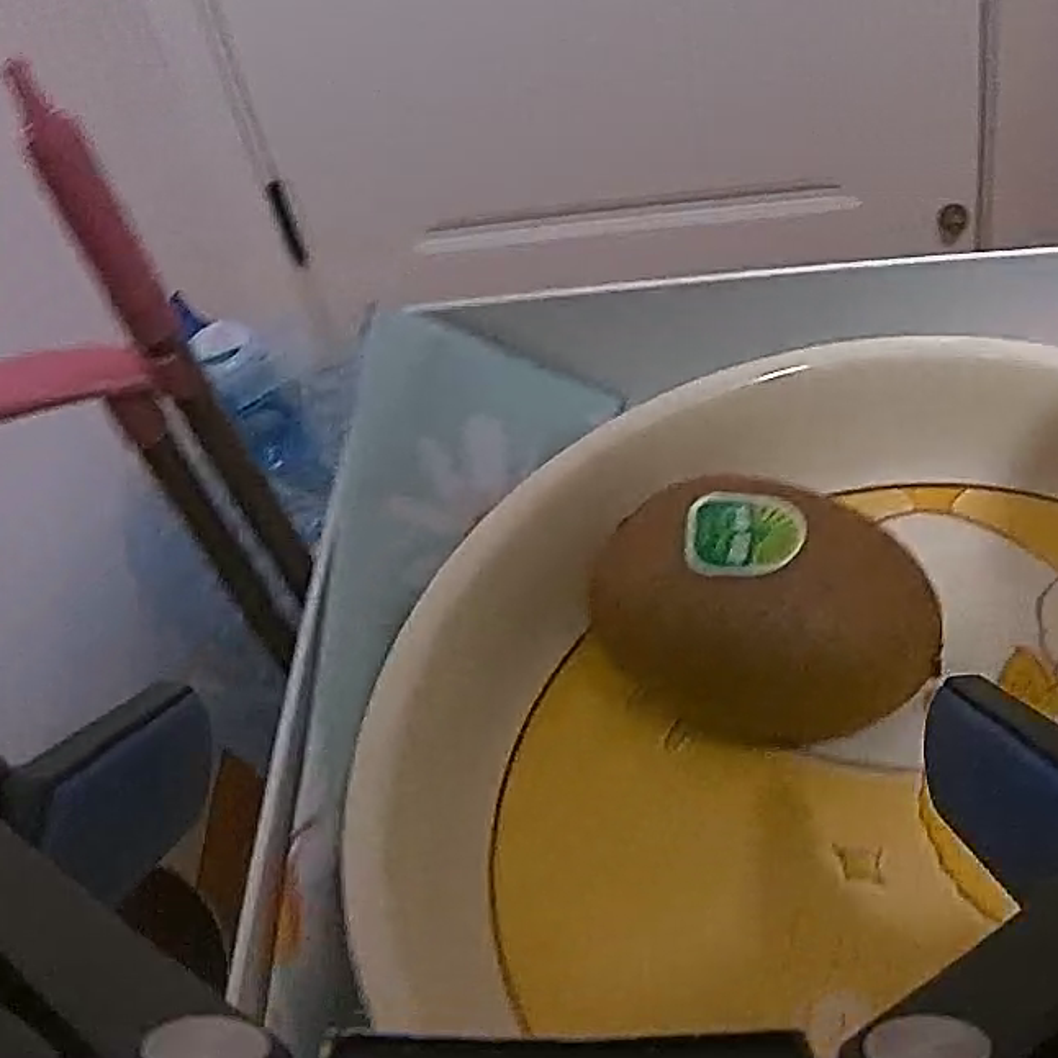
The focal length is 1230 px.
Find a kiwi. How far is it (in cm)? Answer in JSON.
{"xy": [768, 611], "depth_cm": 20.9}
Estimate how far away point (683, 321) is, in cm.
28.2
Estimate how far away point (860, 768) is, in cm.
22.0
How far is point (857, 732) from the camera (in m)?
0.225
